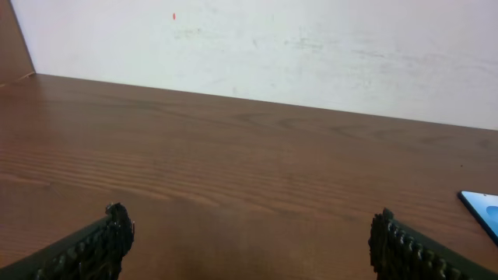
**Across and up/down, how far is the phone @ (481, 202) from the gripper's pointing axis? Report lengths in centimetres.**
Move 33.8 centimetres right and 17.1 centimetres down.

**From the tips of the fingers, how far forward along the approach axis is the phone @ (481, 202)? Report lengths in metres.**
Looks like 0.220 metres.

